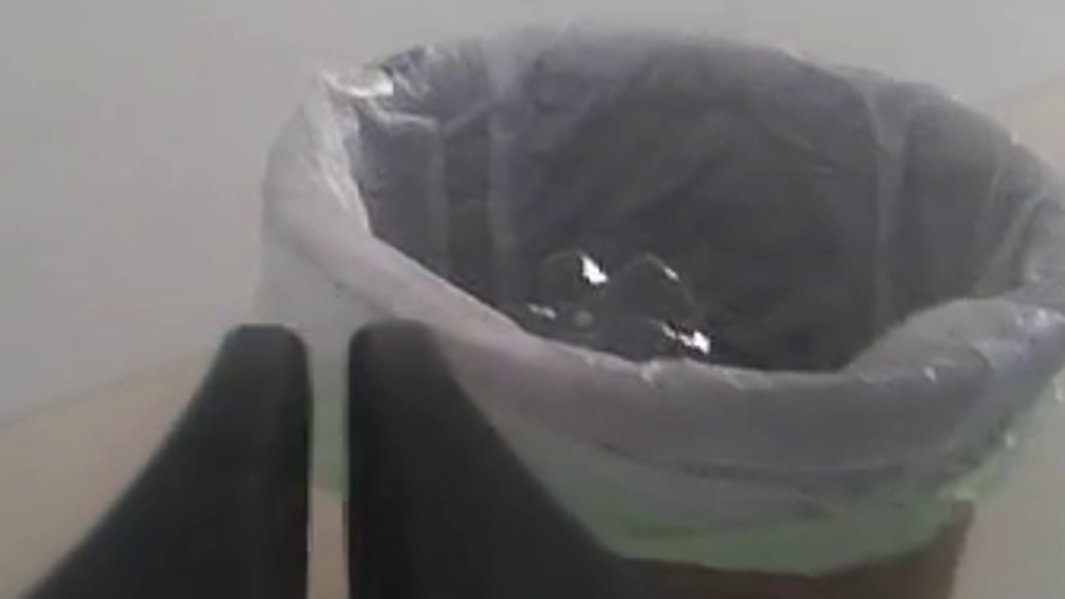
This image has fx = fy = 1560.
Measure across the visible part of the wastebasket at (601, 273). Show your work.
Actual span ≈ 23.8 cm
Edges: (279, 134), (1015, 452)
Span in the image = √((1015 − 279)² + (452 − 134)²) = 802 px
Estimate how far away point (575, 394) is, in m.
0.40
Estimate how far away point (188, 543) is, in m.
0.09
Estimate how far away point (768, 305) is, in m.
0.61
